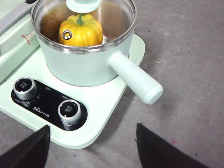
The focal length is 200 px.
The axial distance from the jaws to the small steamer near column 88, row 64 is 166 mm.
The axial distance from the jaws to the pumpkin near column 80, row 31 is 238 mm.
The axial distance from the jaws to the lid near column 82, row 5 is 189 mm.
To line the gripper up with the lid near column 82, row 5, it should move 14 mm to the left and 74 mm up.
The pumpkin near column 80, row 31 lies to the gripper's left.
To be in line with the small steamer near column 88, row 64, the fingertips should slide 6 mm to the left.
